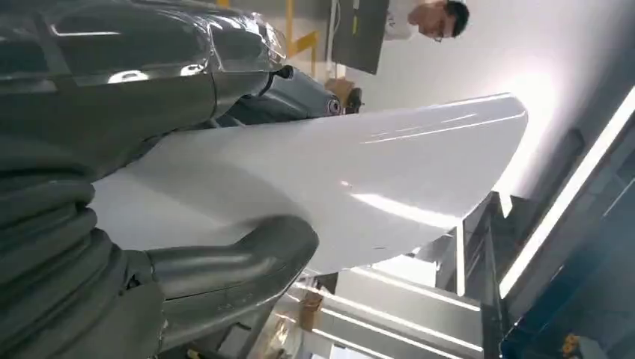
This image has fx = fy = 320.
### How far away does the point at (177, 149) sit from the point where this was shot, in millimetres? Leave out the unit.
108

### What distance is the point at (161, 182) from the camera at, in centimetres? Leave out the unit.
11.3

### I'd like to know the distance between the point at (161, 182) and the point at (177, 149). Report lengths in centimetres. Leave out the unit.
1.5

